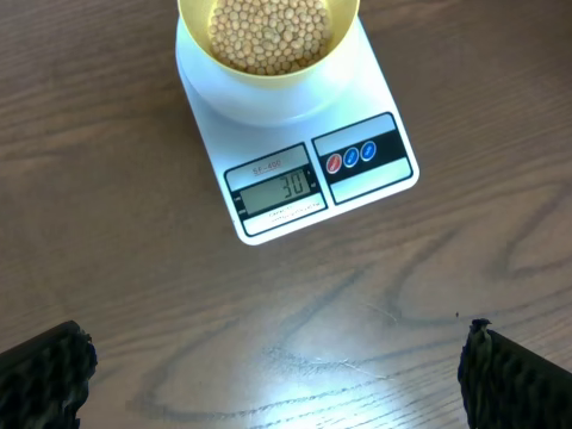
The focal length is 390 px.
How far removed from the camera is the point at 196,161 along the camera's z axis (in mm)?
325

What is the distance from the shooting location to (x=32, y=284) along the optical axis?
31.3 cm

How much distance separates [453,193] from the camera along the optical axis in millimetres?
323

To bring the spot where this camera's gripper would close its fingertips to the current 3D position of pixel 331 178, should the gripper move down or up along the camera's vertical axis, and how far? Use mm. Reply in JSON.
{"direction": "up", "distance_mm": 62}

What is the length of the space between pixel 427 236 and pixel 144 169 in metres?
0.241

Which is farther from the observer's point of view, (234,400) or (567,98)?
(567,98)

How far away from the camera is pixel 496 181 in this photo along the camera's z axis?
32.4cm

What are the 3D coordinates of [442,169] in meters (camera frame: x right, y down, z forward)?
(0.131, -0.037, 0.325)

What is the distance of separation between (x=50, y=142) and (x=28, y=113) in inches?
1.32

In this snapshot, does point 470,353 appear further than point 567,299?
No

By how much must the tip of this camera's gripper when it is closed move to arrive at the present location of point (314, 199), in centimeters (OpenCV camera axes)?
(2.4, -4.5, 20.9)

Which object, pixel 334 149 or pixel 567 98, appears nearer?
pixel 334 149

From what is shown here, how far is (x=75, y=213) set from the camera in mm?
320

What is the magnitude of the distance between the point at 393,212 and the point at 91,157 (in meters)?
0.258

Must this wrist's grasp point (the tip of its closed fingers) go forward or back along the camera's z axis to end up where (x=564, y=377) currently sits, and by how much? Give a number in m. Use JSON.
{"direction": "back", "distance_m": 0.027}

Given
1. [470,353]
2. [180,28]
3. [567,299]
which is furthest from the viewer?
[567,299]

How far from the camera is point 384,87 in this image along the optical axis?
30.7 cm

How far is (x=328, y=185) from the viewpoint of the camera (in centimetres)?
30.5

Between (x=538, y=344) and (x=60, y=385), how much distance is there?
0.346 m

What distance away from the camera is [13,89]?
1.085 feet

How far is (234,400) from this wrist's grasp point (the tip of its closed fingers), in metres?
0.242

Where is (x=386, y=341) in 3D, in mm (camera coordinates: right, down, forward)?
(81, 101, 310)

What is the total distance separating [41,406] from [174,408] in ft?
0.848

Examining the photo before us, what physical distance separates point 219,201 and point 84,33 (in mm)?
194

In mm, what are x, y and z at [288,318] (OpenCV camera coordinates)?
(2, 84, 312)

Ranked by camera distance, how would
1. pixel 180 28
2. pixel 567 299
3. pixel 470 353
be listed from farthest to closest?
pixel 567 299
pixel 180 28
pixel 470 353

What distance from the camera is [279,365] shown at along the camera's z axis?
30.8 cm
